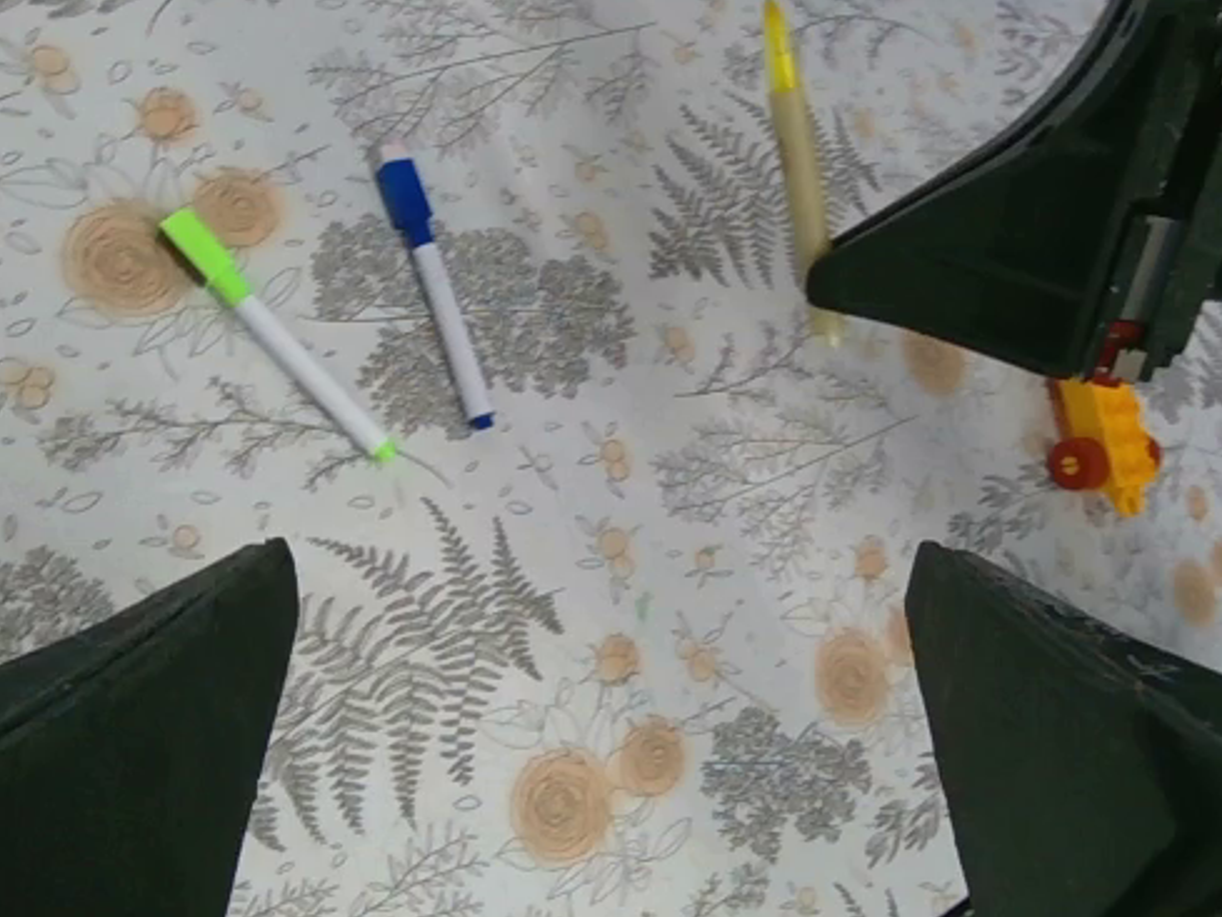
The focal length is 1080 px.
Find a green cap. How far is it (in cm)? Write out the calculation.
Pixel: (183, 226)
Edge pixels: (173, 215), (244, 299)
Apparent size = sqrt((244 - 173)**2 + (299 - 215)**2) = 110 px
Physical size ~ 3.4 cm
Depth = focal length * physical size / apparent size = 1080 * 3.4 / 110 = 33.4 cm
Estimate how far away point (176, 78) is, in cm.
37.2
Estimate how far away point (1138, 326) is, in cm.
28.4
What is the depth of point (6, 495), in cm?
31.8
